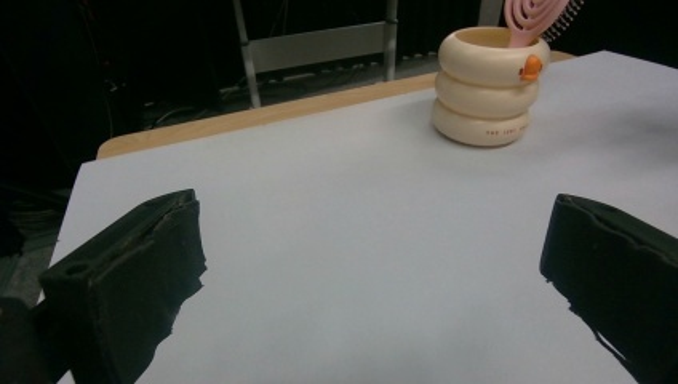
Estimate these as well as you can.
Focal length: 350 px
Query: Would the cup have to move leftward in the picture to reach its centre?
Result: Yes.
Query: If the photo is rotated 90 degrees clockwise, which ends up farther left: the cup or the pink hairbrush?
Result: The cup.
Query: To set a cup down right next to the pink hairbrush, which side of the image should it go on, right or left?
Result: Right.
